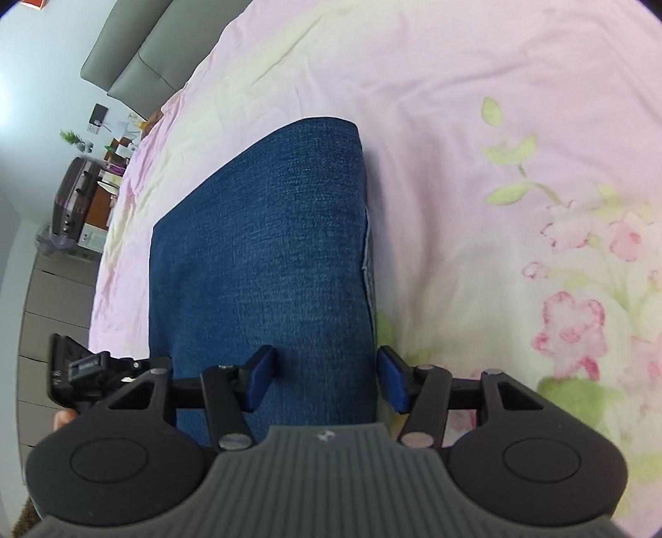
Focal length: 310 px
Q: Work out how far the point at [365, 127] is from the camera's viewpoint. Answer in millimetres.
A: 193 millimetres
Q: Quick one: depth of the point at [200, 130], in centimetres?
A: 43.8 centimetres
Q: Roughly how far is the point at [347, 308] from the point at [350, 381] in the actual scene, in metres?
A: 0.031 metres
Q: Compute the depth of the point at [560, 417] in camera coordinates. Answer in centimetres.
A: 5.4 centimetres
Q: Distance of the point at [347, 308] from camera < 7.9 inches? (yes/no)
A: Yes
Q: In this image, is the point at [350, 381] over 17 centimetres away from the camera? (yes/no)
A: No
